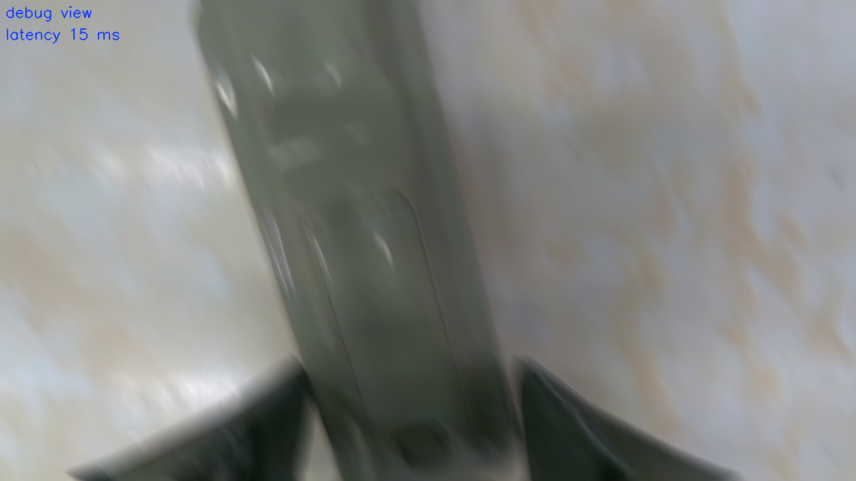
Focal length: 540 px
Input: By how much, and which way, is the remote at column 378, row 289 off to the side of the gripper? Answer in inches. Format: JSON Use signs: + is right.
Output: {"right_in": -0.3}
